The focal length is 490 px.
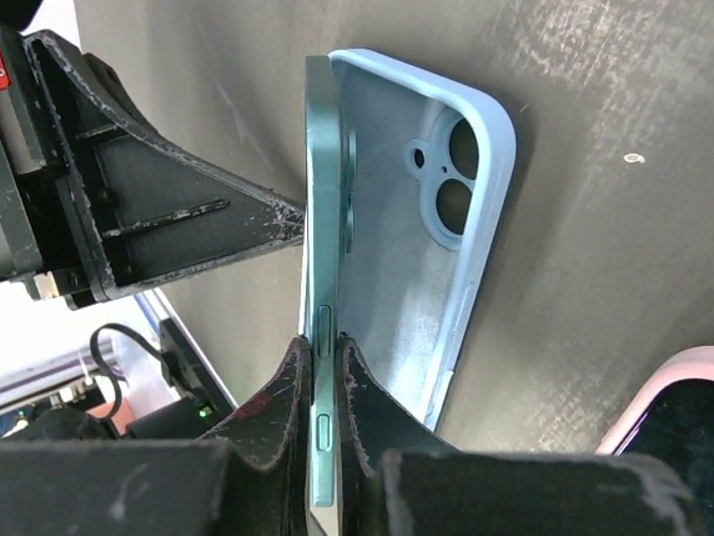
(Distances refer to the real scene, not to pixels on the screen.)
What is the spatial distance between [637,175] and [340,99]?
0.217 ft

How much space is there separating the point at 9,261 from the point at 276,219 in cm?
10.6

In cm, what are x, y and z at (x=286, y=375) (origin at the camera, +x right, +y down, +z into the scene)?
(-1.6, 2.4, 10.8)

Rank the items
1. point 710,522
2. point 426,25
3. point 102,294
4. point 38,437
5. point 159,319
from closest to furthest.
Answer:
point 710,522 < point 426,25 < point 102,294 < point 38,437 < point 159,319

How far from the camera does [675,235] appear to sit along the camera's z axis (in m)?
0.104

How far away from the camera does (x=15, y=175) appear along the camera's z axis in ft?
0.538

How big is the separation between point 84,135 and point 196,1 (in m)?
0.092

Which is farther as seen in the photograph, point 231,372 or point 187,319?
point 187,319

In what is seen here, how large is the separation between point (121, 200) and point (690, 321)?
0.187 metres

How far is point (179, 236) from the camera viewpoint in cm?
19.1

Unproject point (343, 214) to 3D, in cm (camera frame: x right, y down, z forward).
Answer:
(-0.3, -1.2, 11.4)

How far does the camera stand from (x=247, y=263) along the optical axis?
0.270m

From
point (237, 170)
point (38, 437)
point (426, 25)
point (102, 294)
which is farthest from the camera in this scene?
point (38, 437)

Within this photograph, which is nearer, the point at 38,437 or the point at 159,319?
the point at 38,437

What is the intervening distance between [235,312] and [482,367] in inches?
7.40

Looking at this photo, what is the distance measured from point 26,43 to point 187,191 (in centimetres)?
7.4

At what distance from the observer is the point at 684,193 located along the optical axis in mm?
101

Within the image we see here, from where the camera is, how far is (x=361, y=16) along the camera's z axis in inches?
5.99

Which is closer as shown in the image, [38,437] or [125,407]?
[38,437]

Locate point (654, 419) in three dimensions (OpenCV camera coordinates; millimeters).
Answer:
(65, 33, 108)

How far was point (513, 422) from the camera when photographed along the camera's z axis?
0.155 m

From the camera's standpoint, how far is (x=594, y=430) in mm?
133

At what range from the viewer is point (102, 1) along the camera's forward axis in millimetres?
317
